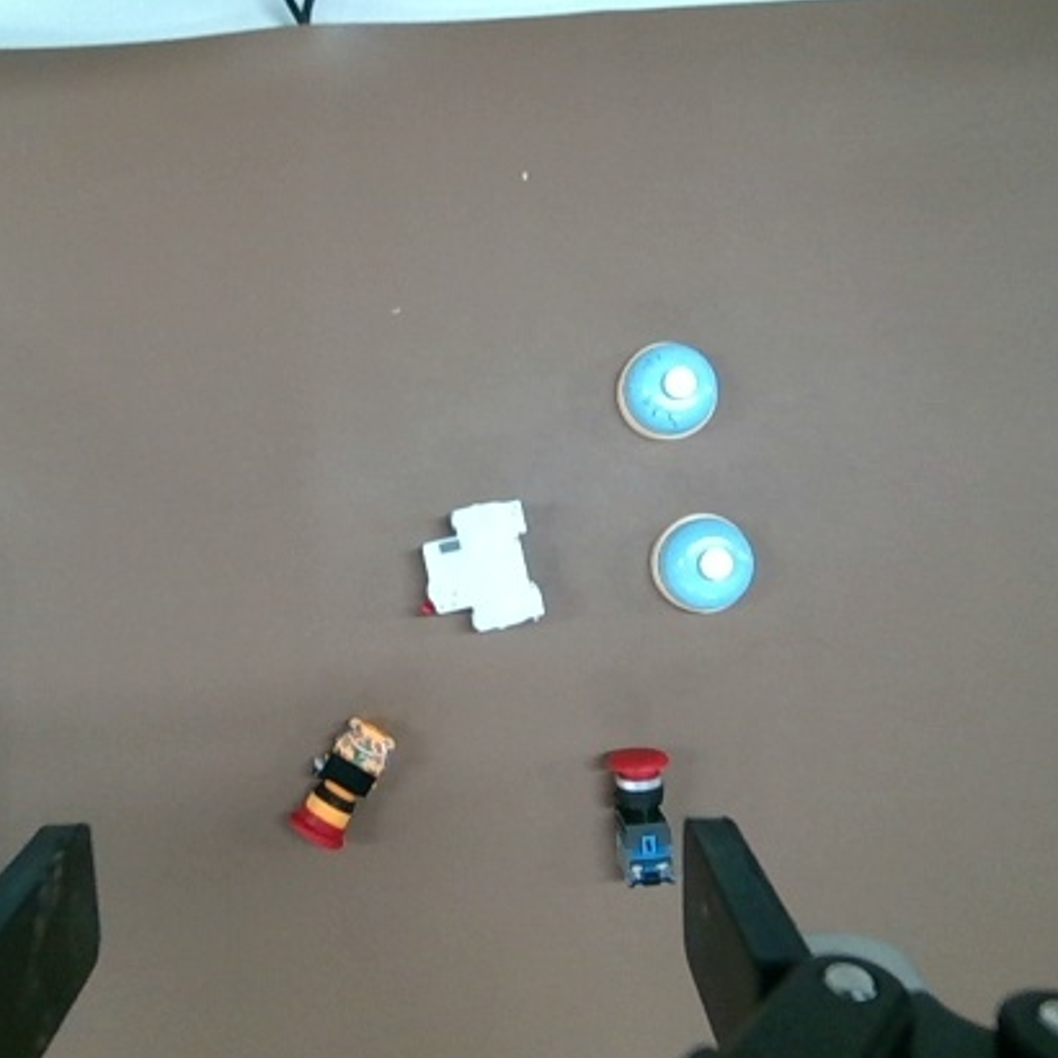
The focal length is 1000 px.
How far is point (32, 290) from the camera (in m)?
0.668
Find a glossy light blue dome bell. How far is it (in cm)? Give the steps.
Position in the image: (669, 383)
Endpoints: (618, 392), (718, 392)
Apparent span = 718 − 618 = 100 px
Real span ≈ 6.4 cm
Depth = focal length × real span ÷ apparent span = 1000 × 6.4 ÷ 100 = 64.0 cm
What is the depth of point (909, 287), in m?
0.672
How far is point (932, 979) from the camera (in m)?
0.635
